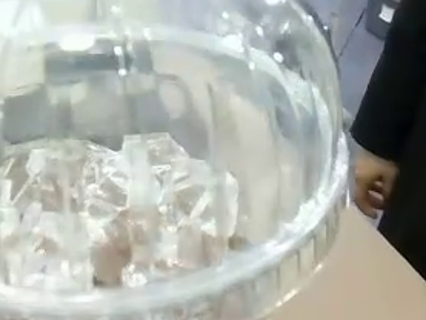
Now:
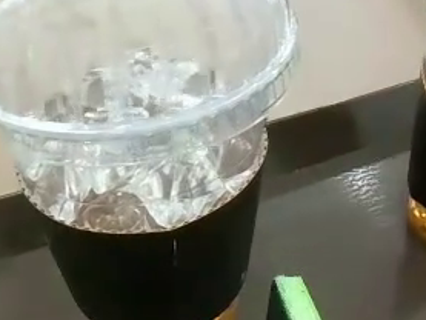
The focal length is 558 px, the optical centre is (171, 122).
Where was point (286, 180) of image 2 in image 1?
out of view
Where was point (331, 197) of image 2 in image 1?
out of view
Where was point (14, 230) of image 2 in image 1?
out of view
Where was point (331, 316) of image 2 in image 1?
out of view
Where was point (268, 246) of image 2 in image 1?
out of view
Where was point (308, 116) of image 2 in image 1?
out of view
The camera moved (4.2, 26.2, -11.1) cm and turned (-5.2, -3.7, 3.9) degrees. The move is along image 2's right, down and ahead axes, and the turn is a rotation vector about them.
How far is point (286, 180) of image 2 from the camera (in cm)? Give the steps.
In image 1: out of view, so can't triangulate
Depth by eye: about 30.9 cm
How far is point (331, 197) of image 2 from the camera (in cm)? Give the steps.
In image 1: out of view, so can't triangulate
Depth by eye: about 29.6 cm
